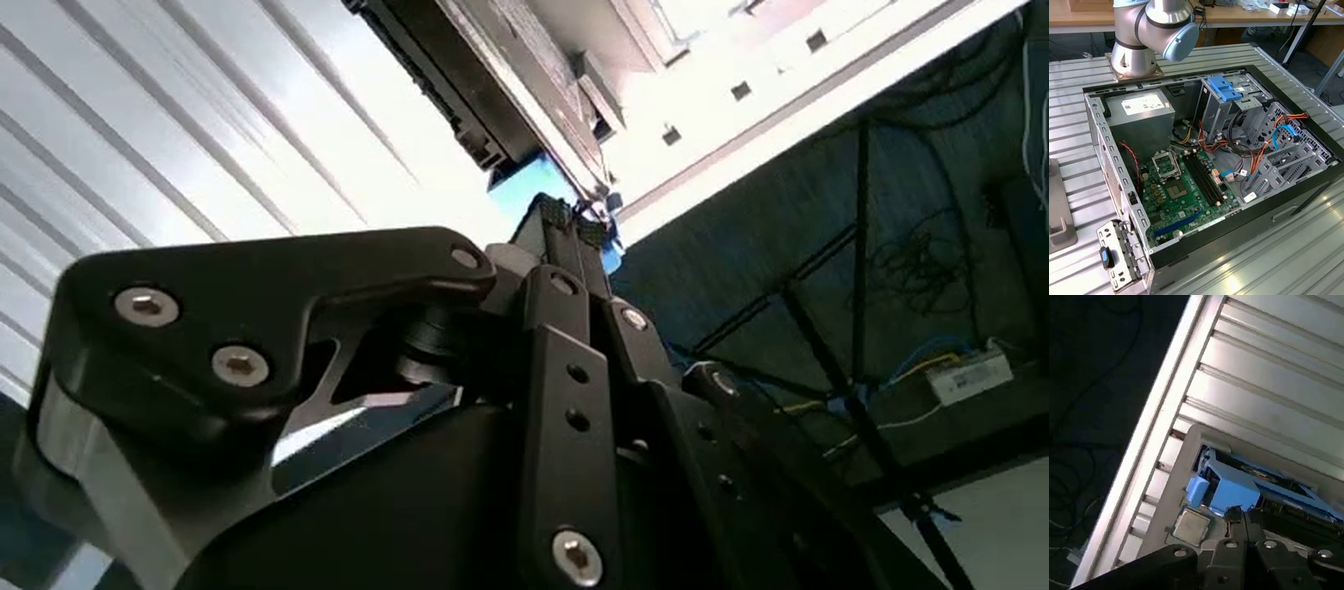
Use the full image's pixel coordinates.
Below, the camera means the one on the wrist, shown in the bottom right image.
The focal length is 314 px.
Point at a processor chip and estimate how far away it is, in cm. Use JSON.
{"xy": [1190, 526], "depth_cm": 32.9}
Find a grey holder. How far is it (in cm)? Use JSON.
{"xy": [1193, 436], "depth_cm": 34.2}
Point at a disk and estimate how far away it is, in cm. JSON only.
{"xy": [1282, 500], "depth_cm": 20.3}
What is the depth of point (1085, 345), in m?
1.148
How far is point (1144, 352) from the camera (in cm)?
115.7
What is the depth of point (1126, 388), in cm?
115.4
